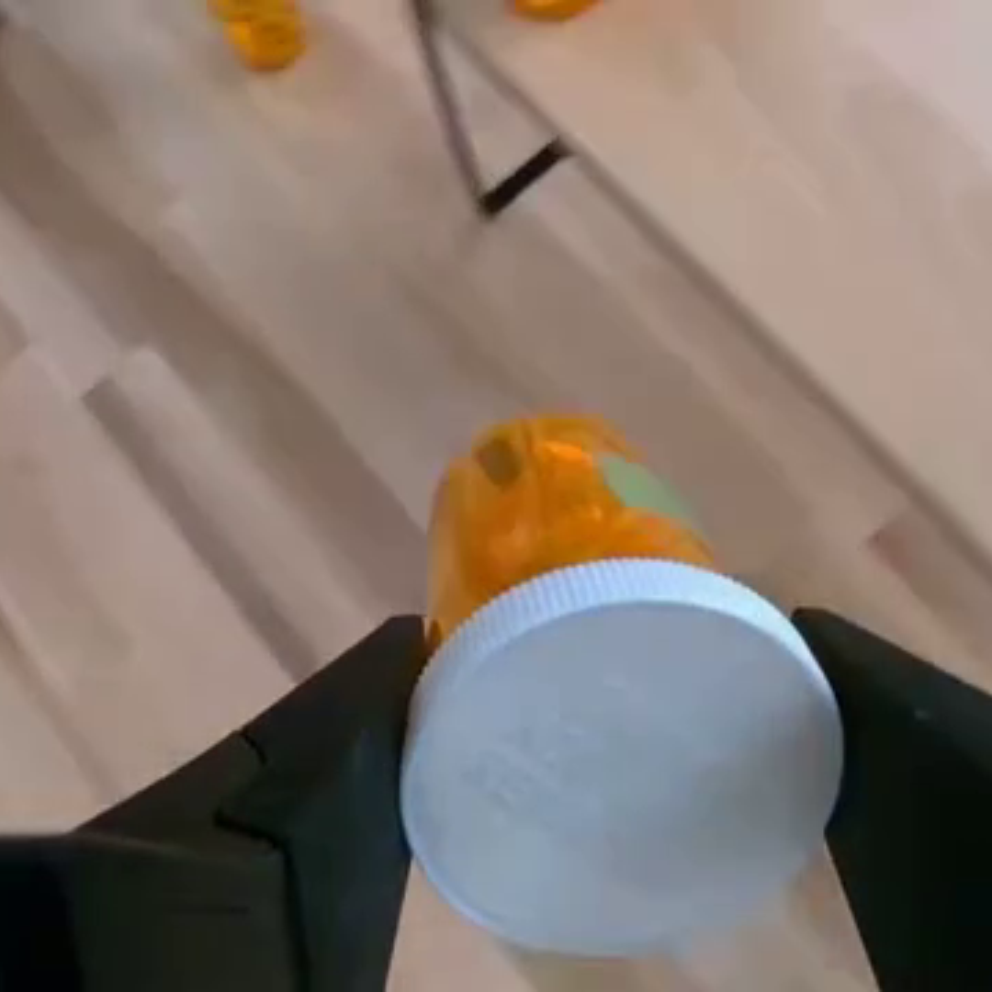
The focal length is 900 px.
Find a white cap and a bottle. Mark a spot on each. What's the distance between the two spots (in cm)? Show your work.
White cap: pixel (621, 783), depth ≈ 8.6 cm
Bottle: pixel (260, 53), depth ≈ 43.4 cm
Difference across the image ≈ 28.2 cm
Depth difference = 43.4 − 8.6 = 34.8 cm
Straight-line distance = √(difference across the image² + depth difference²) = √(28.2² + 34.8²) = 44.8 cm
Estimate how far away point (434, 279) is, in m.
0.416
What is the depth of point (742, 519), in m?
0.383
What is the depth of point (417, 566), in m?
0.394
